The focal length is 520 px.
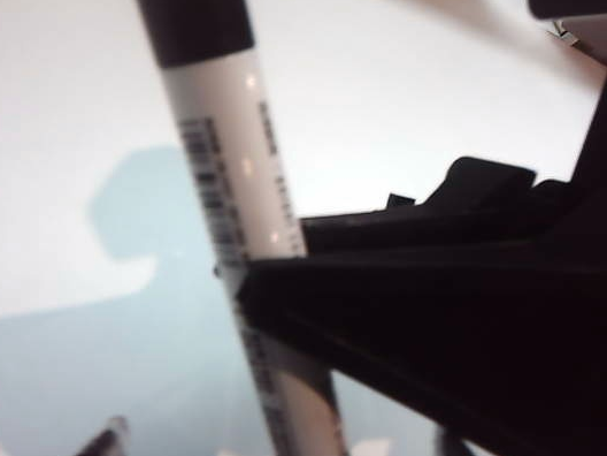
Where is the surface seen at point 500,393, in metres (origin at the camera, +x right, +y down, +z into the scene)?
(0.035, 0.029, 0.091)

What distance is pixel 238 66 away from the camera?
0.068 m

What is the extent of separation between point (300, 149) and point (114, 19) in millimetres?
119

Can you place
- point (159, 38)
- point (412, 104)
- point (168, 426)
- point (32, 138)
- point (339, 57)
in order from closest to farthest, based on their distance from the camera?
point (159, 38) < point (168, 426) < point (32, 138) < point (339, 57) < point (412, 104)

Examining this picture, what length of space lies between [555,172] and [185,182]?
19.28 inches

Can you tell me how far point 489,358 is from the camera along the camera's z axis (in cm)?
9.1

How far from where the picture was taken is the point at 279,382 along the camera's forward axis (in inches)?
3.42

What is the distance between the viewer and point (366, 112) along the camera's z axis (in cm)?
38.7

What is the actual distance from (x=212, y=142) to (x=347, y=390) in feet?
0.673

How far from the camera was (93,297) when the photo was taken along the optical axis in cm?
19.7

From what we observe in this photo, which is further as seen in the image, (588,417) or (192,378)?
(192,378)

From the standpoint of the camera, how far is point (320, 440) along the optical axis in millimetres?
90

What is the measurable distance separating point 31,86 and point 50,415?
13.3cm

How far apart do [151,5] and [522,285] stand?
70 mm

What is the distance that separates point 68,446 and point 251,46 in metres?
0.153

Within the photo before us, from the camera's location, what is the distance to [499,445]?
3.59 inches

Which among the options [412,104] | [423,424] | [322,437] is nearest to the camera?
[322,437]

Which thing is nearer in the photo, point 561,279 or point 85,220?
point 561,279

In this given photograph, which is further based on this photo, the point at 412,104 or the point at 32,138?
the point at 412,104

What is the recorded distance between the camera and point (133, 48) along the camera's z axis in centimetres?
27.0

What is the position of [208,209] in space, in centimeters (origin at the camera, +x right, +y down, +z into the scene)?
(-1.4, -0.3, 7.6)

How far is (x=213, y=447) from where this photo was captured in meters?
0.198

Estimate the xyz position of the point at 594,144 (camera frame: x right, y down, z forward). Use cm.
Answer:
(7.8, -2.2, 13.8)
